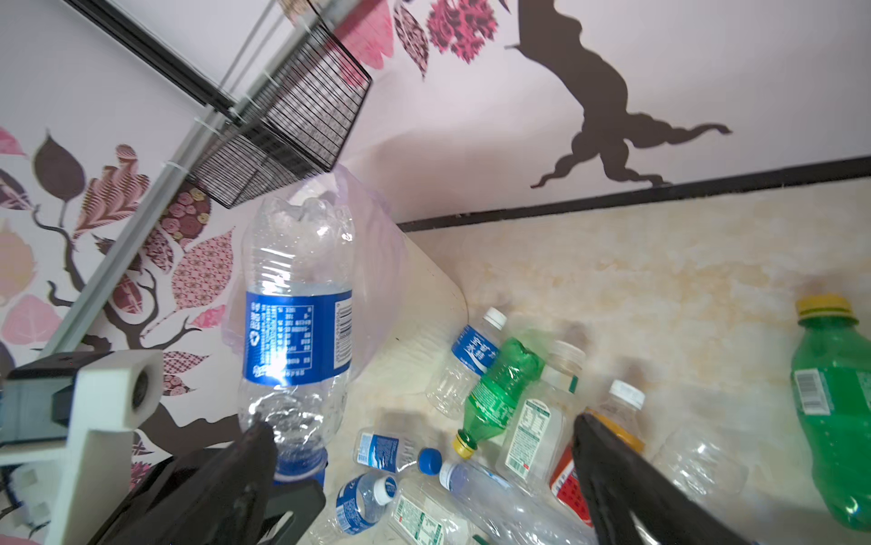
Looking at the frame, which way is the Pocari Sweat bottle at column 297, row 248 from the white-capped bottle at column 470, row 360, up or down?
up
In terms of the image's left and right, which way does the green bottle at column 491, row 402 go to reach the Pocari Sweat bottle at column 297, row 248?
left
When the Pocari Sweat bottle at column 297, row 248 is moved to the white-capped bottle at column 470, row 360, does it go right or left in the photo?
right
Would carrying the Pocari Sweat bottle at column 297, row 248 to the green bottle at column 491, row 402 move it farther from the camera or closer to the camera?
farther
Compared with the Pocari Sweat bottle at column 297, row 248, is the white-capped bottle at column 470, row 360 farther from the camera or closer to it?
farther
